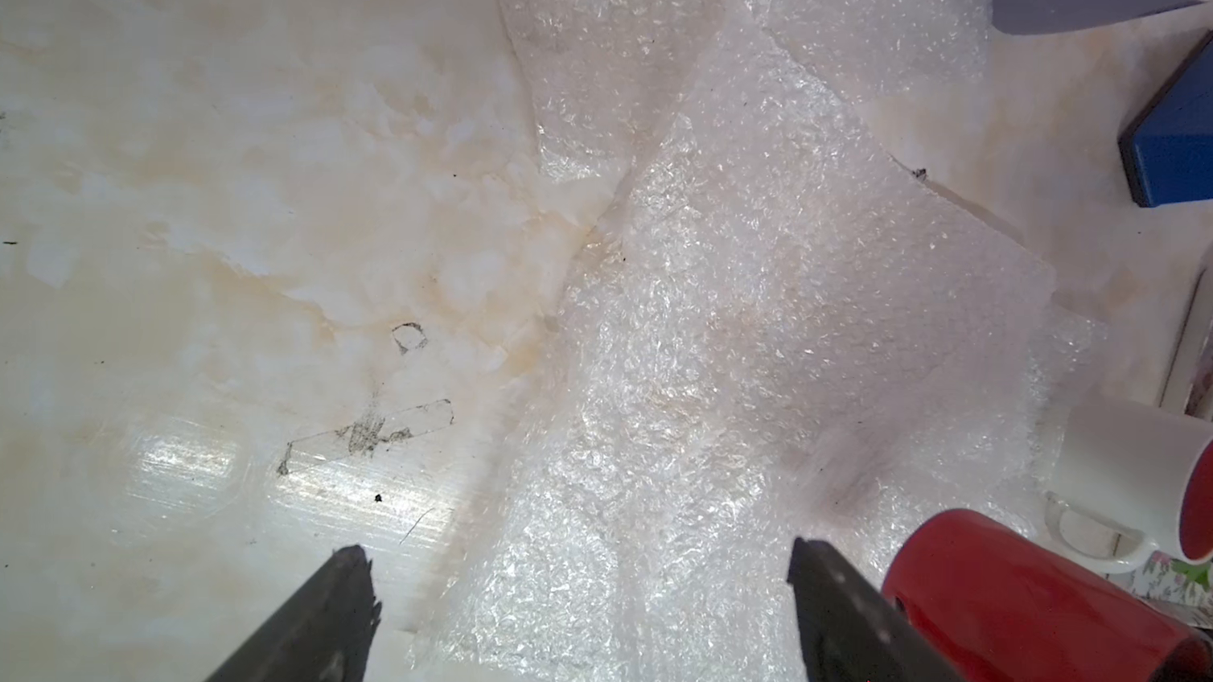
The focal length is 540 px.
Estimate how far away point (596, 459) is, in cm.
25.9
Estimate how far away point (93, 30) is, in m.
0.176
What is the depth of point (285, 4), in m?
0.194
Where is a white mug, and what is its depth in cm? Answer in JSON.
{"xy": [1151, 469], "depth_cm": 33.9}
